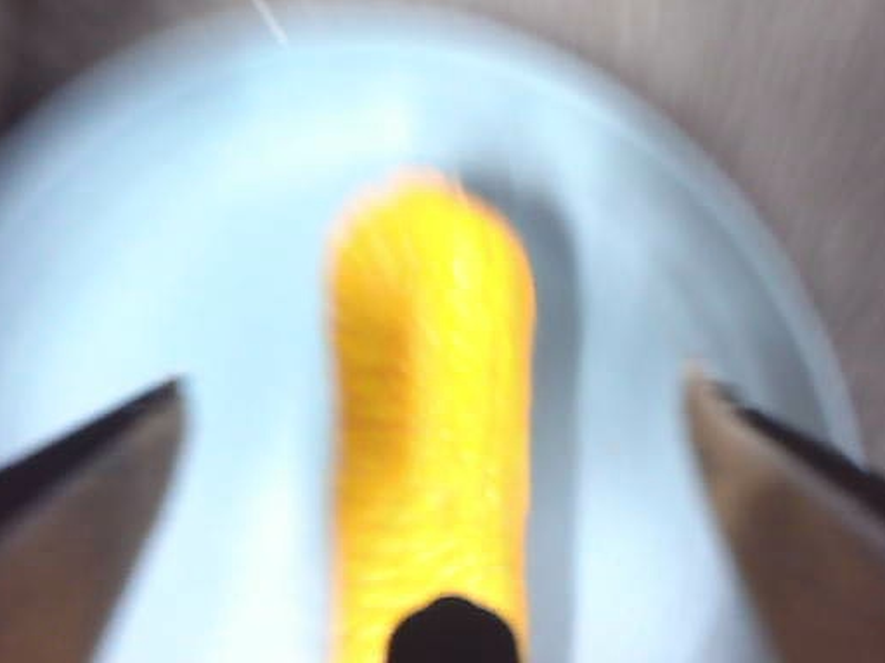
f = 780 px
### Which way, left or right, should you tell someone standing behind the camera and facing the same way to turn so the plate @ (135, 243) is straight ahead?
Left.

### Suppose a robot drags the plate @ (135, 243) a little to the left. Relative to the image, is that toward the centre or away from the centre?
Away from the centre.

